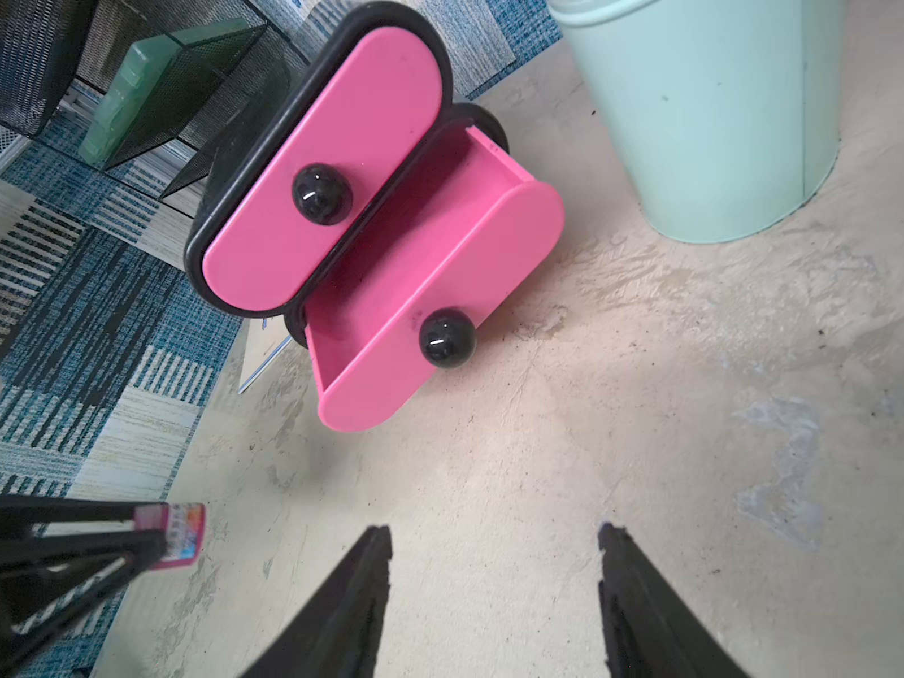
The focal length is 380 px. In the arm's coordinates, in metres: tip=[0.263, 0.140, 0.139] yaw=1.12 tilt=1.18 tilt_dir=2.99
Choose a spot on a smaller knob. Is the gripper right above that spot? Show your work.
Smaller knob: pixel (448, 333)
Going straight down, the gripper lands at: (652, 588)
Error right in the image ≈ -0.050 m
Error up in the image ≈ 0.100 m
Image right, in the arm's axes = (cos(yaw), sin(yaw)) = (cos(1.12), sin(1.12)) = (0.436, 0.900)
Image up, in the arm's axes = (-sin(yaw), cos(yaw)) = (-0.900, 0.436)
Move = error right * image right + error up * image up = -0.050 * (0.436, 0.900) + 0.100 * (-0.900, 0.436) = (-0.112, -0.001) m
Target = tip + move = (0.263, 0.140) + (-0.112, -0.001) = (0.151, 0.139) m
Distance to move = sqrt((-0.112)^2 + (-0.001)^2) = 0.112 m
Lined up (within 0.02 m)? 0.112 >= 0.02, so no
